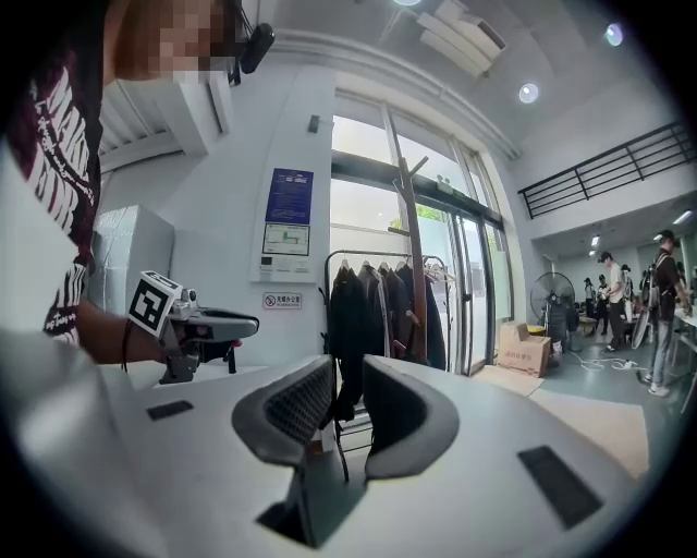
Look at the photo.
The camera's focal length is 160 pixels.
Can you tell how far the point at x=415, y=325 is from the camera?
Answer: The camera is 438 mm from the point at x=415, y=325.
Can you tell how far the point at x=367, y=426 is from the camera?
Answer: The camera is 1270 mm from the point at x=367, y=426.
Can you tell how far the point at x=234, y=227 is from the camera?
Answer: The camera is 934 mm from the point at x=234, y=227.
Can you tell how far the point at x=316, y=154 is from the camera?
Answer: The camera is 1153 mm from the point at x=316, y=154.
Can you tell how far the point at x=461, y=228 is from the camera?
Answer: The camera is 2035 mm from the point at x=461, y=228.
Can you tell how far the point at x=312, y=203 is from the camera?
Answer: The camera is 1092 mm from the point at x=312, y=203.
